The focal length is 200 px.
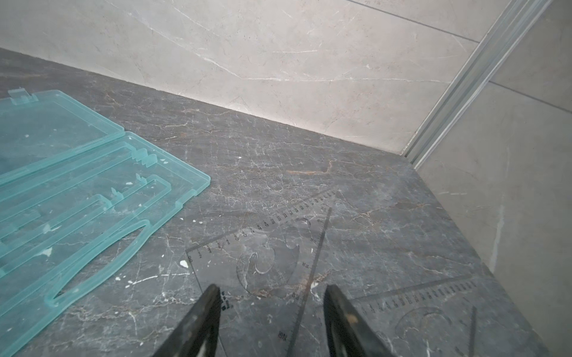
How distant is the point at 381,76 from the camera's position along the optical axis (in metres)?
0.416

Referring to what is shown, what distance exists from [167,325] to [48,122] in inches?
12.31

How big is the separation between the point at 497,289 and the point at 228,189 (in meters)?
0.364

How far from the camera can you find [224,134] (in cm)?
36.1

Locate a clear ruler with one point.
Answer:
(272, 247)

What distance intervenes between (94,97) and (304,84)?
0.393m

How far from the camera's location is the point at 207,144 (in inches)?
12.85

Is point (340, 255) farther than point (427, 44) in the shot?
No

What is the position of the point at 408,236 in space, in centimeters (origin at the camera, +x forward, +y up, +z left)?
(28.4, -7.7, -19.0)

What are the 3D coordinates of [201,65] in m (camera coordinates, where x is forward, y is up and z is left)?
(0.431, 0.227, 0.160)

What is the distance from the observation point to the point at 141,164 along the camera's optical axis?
10.27 inches

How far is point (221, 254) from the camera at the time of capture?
201mm

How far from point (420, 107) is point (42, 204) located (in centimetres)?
62.7

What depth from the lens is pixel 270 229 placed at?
0.774 feet

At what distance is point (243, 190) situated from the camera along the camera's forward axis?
0.271 metres

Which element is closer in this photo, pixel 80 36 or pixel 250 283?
pixel 250 283

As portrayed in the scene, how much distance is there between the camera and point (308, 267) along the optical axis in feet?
0.697

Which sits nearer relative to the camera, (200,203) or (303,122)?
(200,203)
